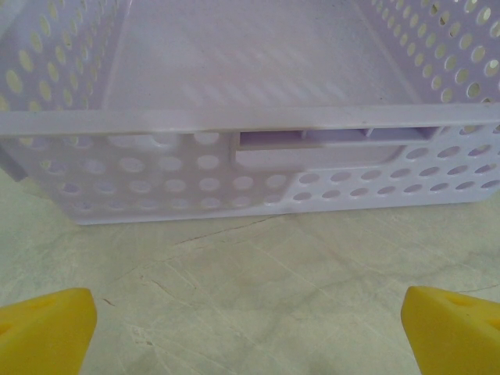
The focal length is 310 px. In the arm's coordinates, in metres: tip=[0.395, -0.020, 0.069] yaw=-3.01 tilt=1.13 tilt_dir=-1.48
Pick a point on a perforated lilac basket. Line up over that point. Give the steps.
Perforated lilac basket: pixel (377, 134)
Going straight down, the gripper lands at: (239, 342)
Offset right in the image ≈ 0.044 m
Offset up in the image ≈ 0.052 m
Image right, in the arm's axes = (cos(yaw), sin(yaw)) = (cos(-3.01), sin(-3.01)) = (-0.991, -0.131)
Image up, in the arm's axes = (-sin(yaw), cos(yaw)) = (0.131, -0.991)
Move = offset right × image right + offset up × image up = 0.044 × (-0.991, -0.131) + 0.052 × (0.131, -0.991) = (-0.037, -0.057) m
New position = tip + move = (0.395, -0.020) + (-0.037, -0.057) = (0.358, -0.077) m
Distance to move = √((-0.037)² + (-0.057)²) = 0.068 m
Lined up to begin with (within 0.02 m)? 0.068 ≥ 0.02, so no
